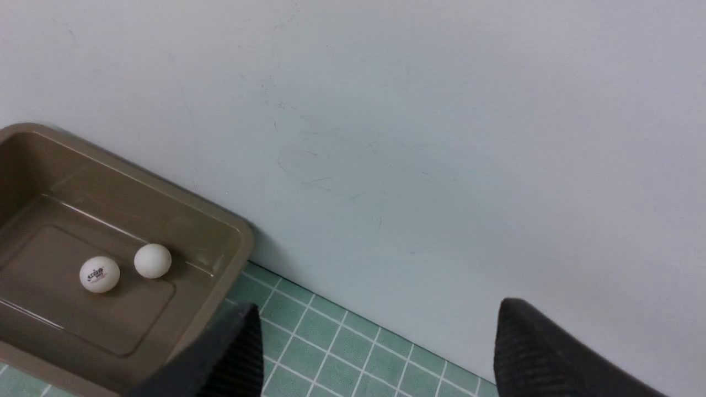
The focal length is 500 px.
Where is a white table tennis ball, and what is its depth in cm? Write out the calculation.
Position in the image: (99, 273)
Opposite edges: (99, 256), (99, 293)
Apparent size = 293 - 256 = 37 px
Real size: about 4.0 cm
Distance = focal length * real size / apparent size = 500 * 4.0 / 37 = 54.1 cm
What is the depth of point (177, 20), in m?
0.40
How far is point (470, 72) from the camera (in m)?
0.35
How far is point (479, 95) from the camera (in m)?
0.36
